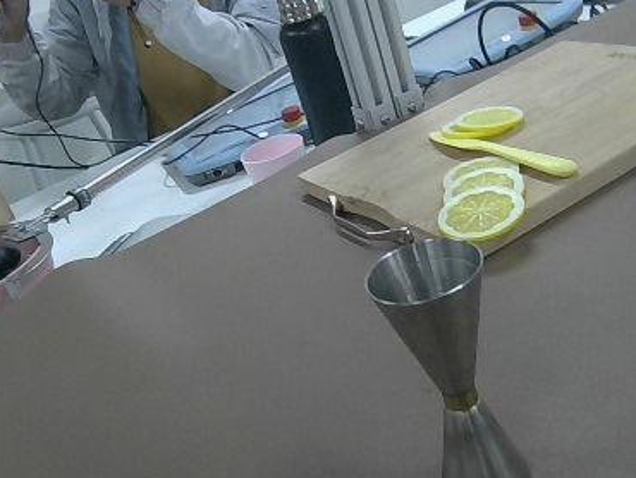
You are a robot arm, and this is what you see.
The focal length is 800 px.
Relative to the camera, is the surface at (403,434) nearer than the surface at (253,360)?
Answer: yes
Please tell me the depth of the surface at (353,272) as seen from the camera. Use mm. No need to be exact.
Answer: 568 mm
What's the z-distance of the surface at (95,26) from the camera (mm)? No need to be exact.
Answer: 1582 mm
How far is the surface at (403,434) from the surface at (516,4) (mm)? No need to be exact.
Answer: 970 mm
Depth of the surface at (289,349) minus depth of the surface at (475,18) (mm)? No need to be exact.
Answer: -841 mm
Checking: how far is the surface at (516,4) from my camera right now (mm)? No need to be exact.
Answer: 1221 mm
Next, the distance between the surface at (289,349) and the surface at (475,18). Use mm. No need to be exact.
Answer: 991 mm
